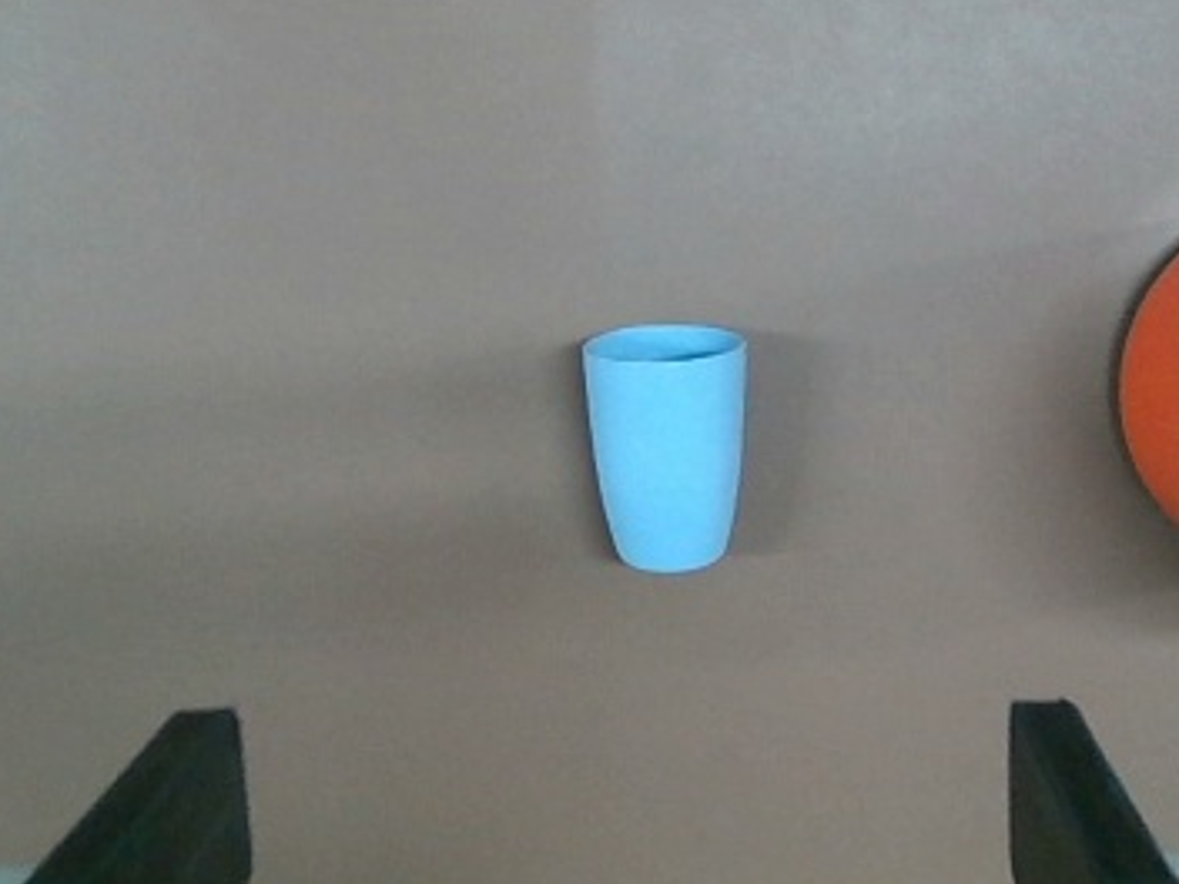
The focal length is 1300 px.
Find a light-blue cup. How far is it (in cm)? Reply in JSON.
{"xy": [664, 383], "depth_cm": 59.8}
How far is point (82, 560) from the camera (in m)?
0.67
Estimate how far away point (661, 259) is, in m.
0.66
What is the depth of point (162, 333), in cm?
65.9
